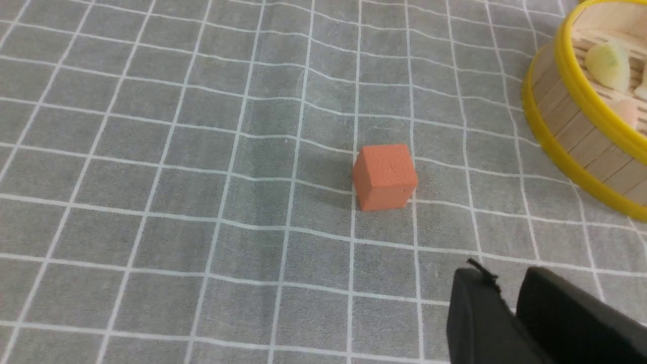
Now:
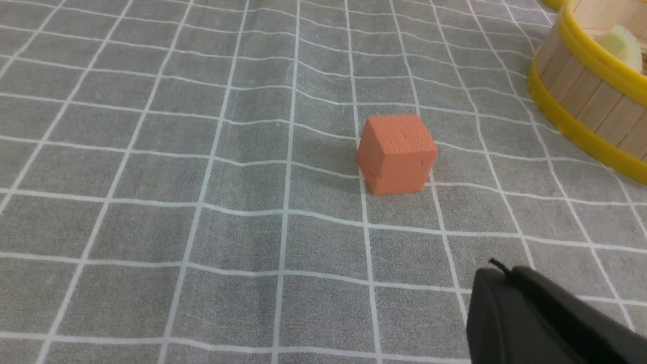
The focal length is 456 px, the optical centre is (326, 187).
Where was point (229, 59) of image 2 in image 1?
[246, 65]
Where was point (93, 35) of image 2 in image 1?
[125, 37]
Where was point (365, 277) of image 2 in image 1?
[346, 287]
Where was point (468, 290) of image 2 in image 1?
[427, 300]
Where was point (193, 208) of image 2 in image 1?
[213, 223]
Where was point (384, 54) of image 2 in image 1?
[390, 56]
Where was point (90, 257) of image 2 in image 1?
[133, 265]
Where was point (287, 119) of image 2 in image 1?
[294, 135]
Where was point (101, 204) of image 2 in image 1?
[140, 217]
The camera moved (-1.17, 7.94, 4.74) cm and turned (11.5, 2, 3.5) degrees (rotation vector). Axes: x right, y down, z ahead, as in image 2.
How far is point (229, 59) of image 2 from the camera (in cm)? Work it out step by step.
In image 1: (246, 65)
Lens distortion: small
Corrected for the turn = (246, 65) rotated by (-11.5, -2, -3.5) degrees = (228, 164)
Disparity in y = 164 − 59 = 105 px
Pixels from centre = 164 − 187 = -23 px
Depth = (focal length × move down − pixels from centre × move ahead) ÷ disparity = (456 × 7.94 − (-23) × 4.74) ÷ 105 = (3620.64 − (-109.02)) ÷ 105 = 3729.66 ÷ 105 = 35.5 cm
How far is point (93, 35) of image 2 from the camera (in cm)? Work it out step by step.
In image 1: (125, 37)
Lens distortion: small
Corrected for the turn = (125, 37) rotated by (-11.5, -2, -3.5) degrees = (109, 144)
Disparity in y = 144 − 35 = 109 px
Pixels from centre = 144 − 187 = -43 px
Depth = (focal length × move down − pixels from centre × move ahead) ÷ disparity = (456 × 7.94 − (-43) × 4.74) ÷ 109 = (3620.64 − (-203.82)) ÷ 109 = 3824.46 ÷ 109 = 35.1 cm
